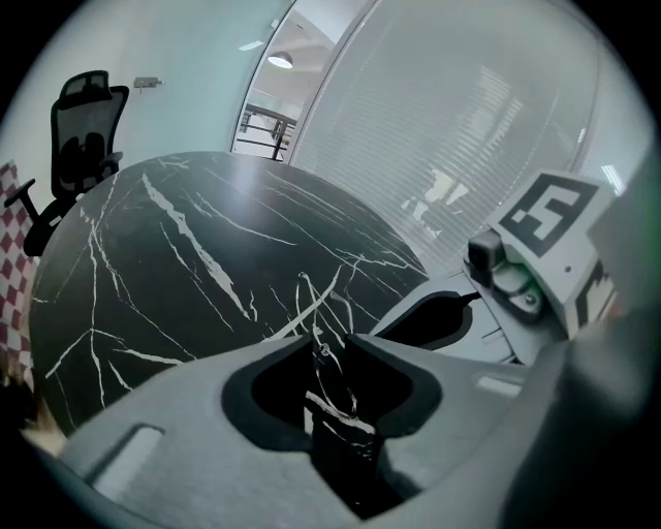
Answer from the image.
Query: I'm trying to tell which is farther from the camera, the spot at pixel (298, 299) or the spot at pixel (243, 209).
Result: The spot at pixel (243, 209)
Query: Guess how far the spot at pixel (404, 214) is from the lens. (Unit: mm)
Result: 573 millimeters
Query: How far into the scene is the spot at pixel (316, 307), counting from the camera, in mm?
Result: 172 millimeters
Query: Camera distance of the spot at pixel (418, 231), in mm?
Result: 559 millimeters
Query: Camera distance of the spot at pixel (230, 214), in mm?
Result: 217 millimeters
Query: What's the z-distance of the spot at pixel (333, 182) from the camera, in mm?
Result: 702 millimeters
